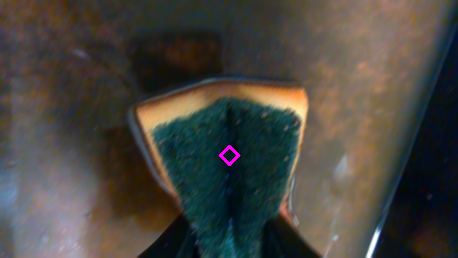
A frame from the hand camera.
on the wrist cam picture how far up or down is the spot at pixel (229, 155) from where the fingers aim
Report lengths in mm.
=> 31 up
